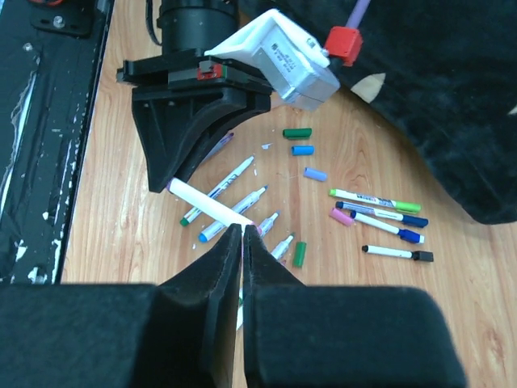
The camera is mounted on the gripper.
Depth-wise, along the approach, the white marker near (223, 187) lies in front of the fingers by 0.18m.
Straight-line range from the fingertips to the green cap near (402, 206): 0.37m.
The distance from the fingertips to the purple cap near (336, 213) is 0.30m.
